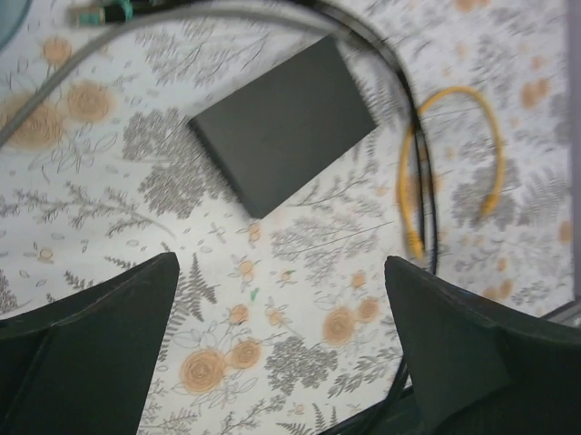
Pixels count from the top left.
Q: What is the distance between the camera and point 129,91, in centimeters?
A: 27.6 centimeters
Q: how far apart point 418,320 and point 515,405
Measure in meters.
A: 0.046 meters
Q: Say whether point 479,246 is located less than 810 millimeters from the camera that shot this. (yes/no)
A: yes
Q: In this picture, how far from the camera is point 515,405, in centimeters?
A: 6.7 centimeters
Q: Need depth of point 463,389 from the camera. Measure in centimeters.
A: 8.5 centimeters
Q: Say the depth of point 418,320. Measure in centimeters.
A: 11.3 centimeters
